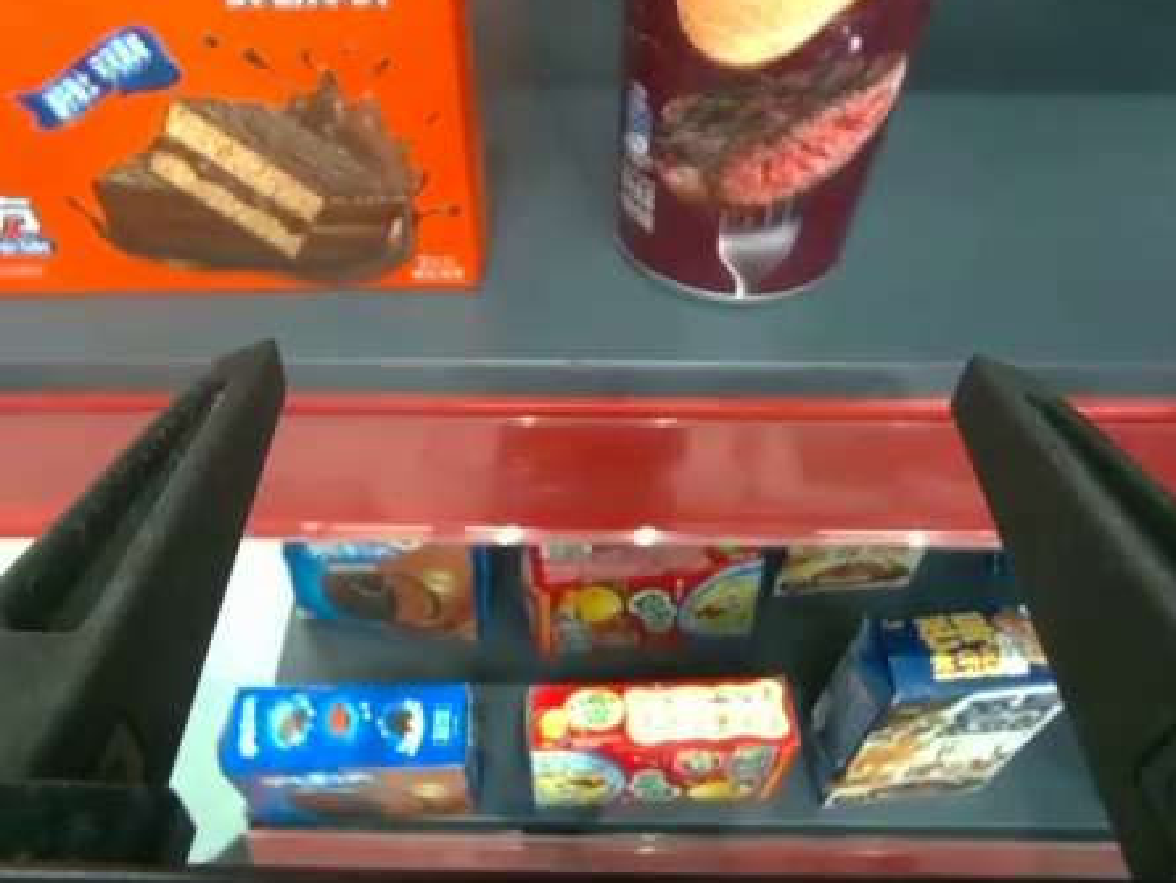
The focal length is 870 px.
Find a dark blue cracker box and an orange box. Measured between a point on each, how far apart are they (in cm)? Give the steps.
Dark blue cracker box: at (342, 752), depth ~ 45.6 cm
Orange box: at (70, 117), depth ~ 19.7 cm
Gap in the image plane ~ 24.3 cm
Depth gap = 45.6 - 19.7 = 25.9 cm
Distance = sqrt(gap in the image plane**2 + depth gap**2) = sqrt(24.3**2 + 25.9**2) = 35.5 cm
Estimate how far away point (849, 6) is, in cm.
17.0
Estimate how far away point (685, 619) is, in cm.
55.8
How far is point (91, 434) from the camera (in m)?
0.22
